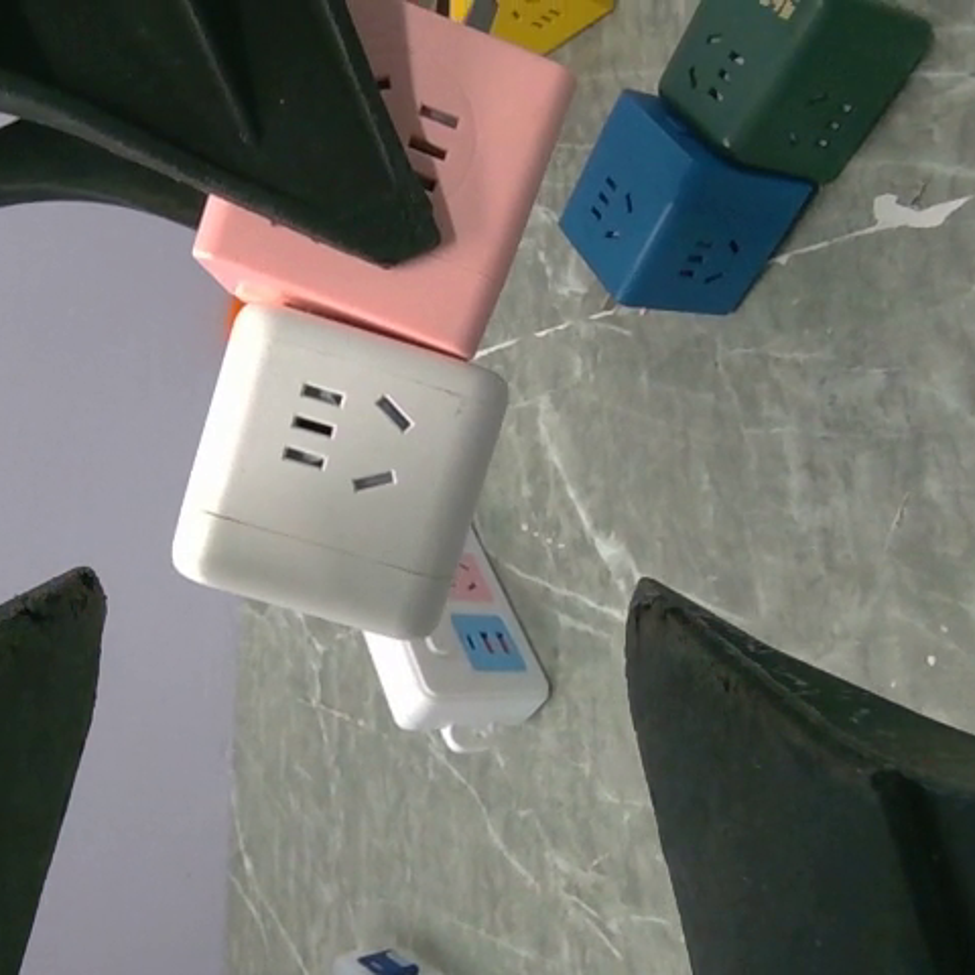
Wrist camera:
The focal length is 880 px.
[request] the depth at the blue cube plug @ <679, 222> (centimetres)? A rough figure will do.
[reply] In camera coordinates, the blue cube plug @ <679, 222> has a depth of 31 cm.
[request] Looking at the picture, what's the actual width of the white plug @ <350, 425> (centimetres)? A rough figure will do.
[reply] To grasp the white plug @ <350, 425>, the gripper must open about 5 cm.
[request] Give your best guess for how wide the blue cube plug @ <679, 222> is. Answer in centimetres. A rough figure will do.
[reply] The width of the blue cube plug @ <679, 222> is 8 cm.
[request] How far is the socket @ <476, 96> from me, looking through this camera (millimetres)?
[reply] In camera coordinates, the socket @ <476, 96> has a depth of 166 mm.
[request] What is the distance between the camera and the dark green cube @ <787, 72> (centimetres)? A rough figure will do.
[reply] The dark green cube @ <787, 72> lies at roughly 28 cm from the camera.
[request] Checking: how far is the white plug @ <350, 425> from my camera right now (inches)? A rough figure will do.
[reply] The white plug @ <350, 425> lies at roughly 7 in from the camera.
